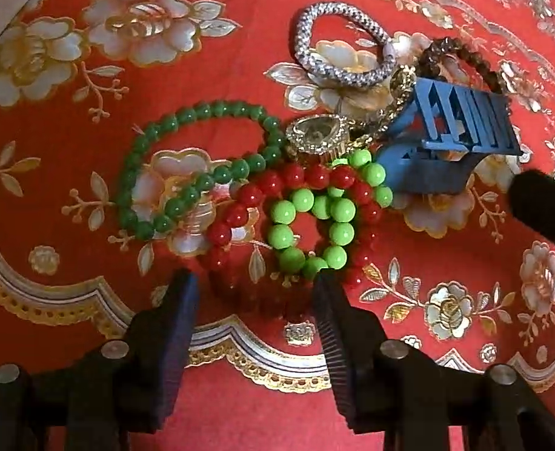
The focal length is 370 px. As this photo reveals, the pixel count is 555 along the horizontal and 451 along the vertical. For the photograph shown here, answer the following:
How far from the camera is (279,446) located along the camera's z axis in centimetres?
12.4

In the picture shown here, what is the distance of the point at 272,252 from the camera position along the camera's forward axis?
0.466ft

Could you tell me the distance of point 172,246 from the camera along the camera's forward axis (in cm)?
13.2

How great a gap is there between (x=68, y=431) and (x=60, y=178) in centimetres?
10.1

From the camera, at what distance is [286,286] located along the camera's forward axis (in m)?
0.140

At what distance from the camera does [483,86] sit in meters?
0.210

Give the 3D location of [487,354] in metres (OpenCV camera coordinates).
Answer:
(0.106, 0.068, 0.159)

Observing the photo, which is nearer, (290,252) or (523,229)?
(290,252)

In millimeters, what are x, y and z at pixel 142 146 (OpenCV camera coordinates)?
(-53, -30, 136)

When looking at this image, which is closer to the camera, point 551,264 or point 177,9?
point 177,9

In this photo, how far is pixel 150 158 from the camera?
0.449 ft

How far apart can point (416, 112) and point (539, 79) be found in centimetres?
22.5

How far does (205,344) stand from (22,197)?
0.291ft

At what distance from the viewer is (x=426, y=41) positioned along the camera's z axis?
0.672 feet

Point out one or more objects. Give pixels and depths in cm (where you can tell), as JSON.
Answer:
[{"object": "gold watch", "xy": [317, 135], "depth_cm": 14.4}, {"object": "dark green bead bracelet", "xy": [192, 165]}, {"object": "red bead bracelet", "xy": [253, 195]}, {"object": "blue plastic rack", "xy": [447, 141], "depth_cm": 12.1}, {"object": "lime green bead bracelet", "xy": [308, 226]}, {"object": "silver bracelet", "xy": [344, 44]}]

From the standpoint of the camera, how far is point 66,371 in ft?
0.247

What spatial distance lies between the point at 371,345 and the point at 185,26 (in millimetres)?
158

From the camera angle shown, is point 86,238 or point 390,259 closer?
point 86,238
